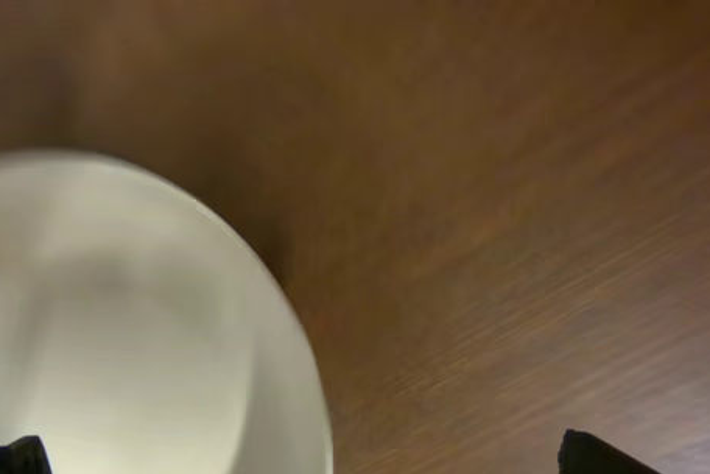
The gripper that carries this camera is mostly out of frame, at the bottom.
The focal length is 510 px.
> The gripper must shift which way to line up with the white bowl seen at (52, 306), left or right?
Left.
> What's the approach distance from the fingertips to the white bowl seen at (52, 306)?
Approximately 12.9 centimetres.
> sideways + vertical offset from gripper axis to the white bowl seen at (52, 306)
Left 10.9 centimetres, then down 3.4 centimetres.
